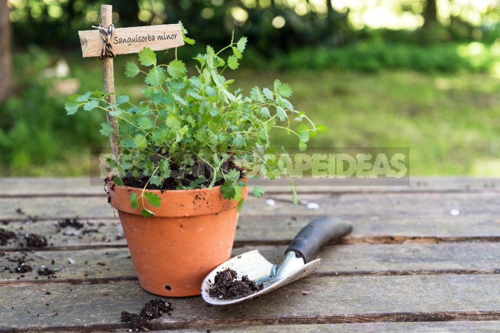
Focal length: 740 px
What is the Euclidean distance between the trowel metal blade at [254, 274] and the potting compost clump at [232, 286]? (in millimetres) Answer: About 61 mm
Tell me the distance from the viewpoint to the terracotta pot at [177, 236]. (in millimetres) Answer: About 798 mm
Depth estimate for the green plant at [197, 126], please. (in millimetres) Answer: About 787 mm
how far away is the garden trowel at [288, 263] from the camera in this shot
(in millimetres) Answer: About 850 mm
Give me the range from the camera to the trowel metal blade at [254, 274]. (in millimetres) Answer: About 837 mm
Is the potting compost clump at [232, 286] less than 2000 mm out from the lens? Yes or no? Answer: Yes
does the camera sit more than 600 mm from the point at [436, 272]
Yes or no? Answer: Yes
